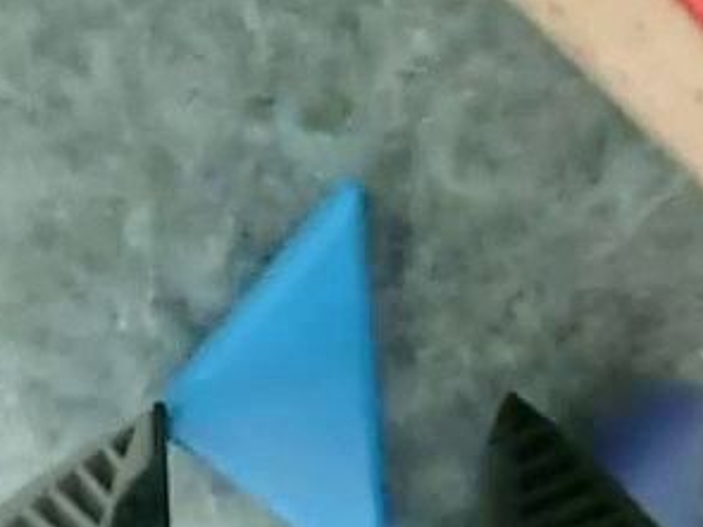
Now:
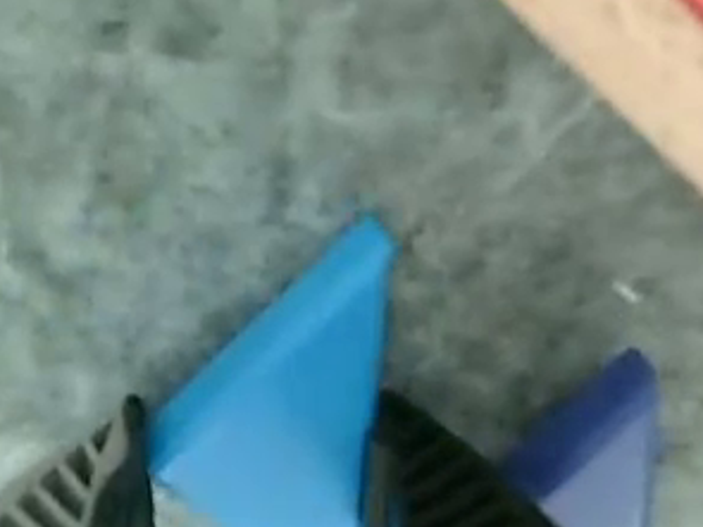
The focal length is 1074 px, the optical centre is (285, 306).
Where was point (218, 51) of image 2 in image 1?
[351, 126]
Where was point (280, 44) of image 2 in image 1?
[405, 122]
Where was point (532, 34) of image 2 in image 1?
[629, 120]
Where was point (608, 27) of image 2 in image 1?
[699, 111]
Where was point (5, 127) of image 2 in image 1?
[163, 187]
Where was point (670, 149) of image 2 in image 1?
out of view
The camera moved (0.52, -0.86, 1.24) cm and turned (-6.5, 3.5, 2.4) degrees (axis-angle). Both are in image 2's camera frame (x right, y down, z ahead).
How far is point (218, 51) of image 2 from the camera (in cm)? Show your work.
In image 1: (351, 126)
Lens distortion: small
With the camera's turn undone = (351, 126) rotated by (6.5, -3.5, -2.4) degrees = (276, -3)
Parallax in x = 276 − 218 = 58 px
Pixels from centre = 276 − 285 = -9 px
Depth = (focal length × move right − pixels from centre × move ahead) ÷ parallax = (1074 × 0.52 − (-9) × 1.24) ÷ 58 = (558.48 − (-11.16)) ÷ 58 = 569.64 ÷ 58 = 9.8 cm
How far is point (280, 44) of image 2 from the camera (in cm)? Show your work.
In image 1: (405, 122)
Lens distortion: small
With the camera's turn undone = (405, 122) rotated by (6.5, -3.5, -2.4) degrees = (331, -9)
Parallax in y = -9 − 44 = -53 px
Pixels from centre = -9 − 306 = -315 px
Depth = (focal length × move down − pixels from centre × move ahead) ÷ parallax = (1074 × (-0.86) − (-315) × 1.24) ÷ (-53) = (-923.64 − (-390.6)) ÷ (-53) = -533.04 ÷ (-53) = 10.1 cm
